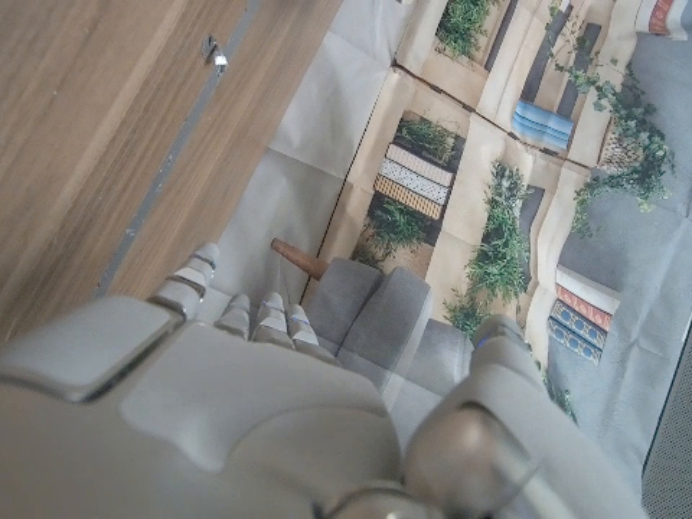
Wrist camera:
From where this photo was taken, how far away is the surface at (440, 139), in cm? Approx. 59.4 cm.
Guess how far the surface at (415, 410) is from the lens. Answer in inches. Approx. 20.6 in.
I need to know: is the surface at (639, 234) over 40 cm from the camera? Yes.
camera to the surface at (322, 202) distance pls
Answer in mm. Approx. 540 mm.
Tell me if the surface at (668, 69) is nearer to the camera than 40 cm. No.
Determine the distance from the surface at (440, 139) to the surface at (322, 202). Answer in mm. Approx. 246 mm.
